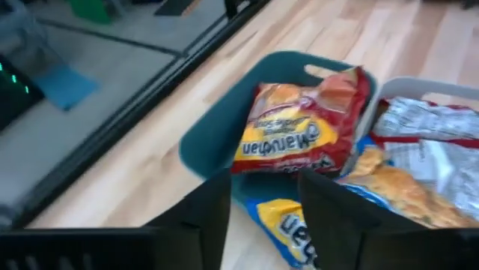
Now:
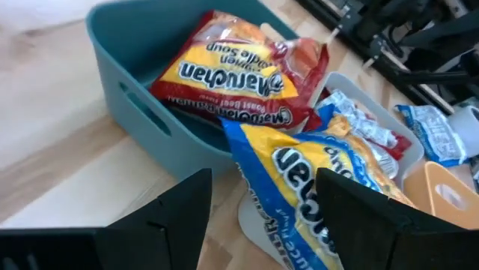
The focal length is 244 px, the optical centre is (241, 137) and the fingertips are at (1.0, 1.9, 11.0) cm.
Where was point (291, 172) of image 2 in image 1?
[294, 235]
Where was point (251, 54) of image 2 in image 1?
[283, 120]
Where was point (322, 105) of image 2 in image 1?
[383, 121]
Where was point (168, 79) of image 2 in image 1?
[238, 158]
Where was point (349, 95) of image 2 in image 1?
[421, 93]
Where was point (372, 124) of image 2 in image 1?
[461, 117]
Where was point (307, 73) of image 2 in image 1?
[349, 104]
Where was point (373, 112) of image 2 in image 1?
[467, 97]
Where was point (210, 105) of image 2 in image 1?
[270, 168]
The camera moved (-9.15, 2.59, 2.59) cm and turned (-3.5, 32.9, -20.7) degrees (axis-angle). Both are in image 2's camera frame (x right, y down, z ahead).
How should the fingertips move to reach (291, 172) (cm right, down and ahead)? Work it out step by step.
In image 1: (294, 235)
Lens distortion: small
With the camera's turn undone = (294, 235) rotated by (3.5, -32.9, 20.7) degrees = (113, 212)
Shift in x = 113 − 291 = -178 px
Pixels from centre = 113 − 241 = -128 px
Depth = (focal length × move right − pixels from centre × move ahead) / shift = (244 × (-9.15) − (-128) × 2.59) / (-178) = (-2232.6 − (-331.52)) / (-178) = -1901.08 / (-178) = 10.7 cm
Right of the camera = (x − centre x) × depth / focal length = (291 − 241) × 10.7 / 244 = 2.2 cm
Down from the camera = (y − centre y) × depth / focal length = (172 − 137) × 10.7 / 244 = 1.5 cm
Offset = (right, down, depth) − fingertips = (2.2, 1.5, 10.7) − (1.0, 1.9, 11.0) = (1.2, -0.4, -0.3) cm
Would the fingertips close on that exact spot? yes
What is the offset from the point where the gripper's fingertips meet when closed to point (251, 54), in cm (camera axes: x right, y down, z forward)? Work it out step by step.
In image 1: (283, 120)
Lens distortion: small
With the camera's turn undone = (283, 120) rotated by (3.5, -32.9, 20.7) degrees = (147, 94)
Shift in x = 147 − 251 = -104 px
Pixels from centre = 147 − 241 = -94 px
Depth = (focal length × move right − pixels from centre × move ahead) / shift = (244 × (-9.15) − (-94) × 2.59) / (-104) = (-2232.6 − (-243.46)) / (-104) = -1989.14 / (-104) = 19.1 cm
Right of the camera = (x − centre x) × depth / focal length = (251 − 241) × 19.1 / 244 = 0.8 cm
Down from the camera = (y − centre y) × depth / focal length = (54 − 137) × 19.1 / 244 = -6.5 cm
Offset = (right, down, depth) − fingertips = (0.8, -6.5, 19.1) − (1.0, 1.9, 11.0) = (-0.2, -8.4, 8.1) cm
Would the fingertips close on that exact spot? no
